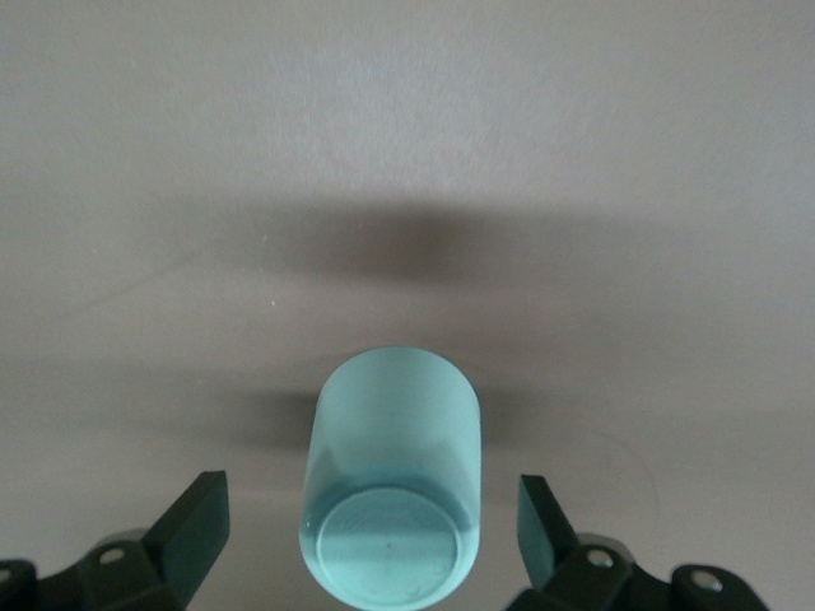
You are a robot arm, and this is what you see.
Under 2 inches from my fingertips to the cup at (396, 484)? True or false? true
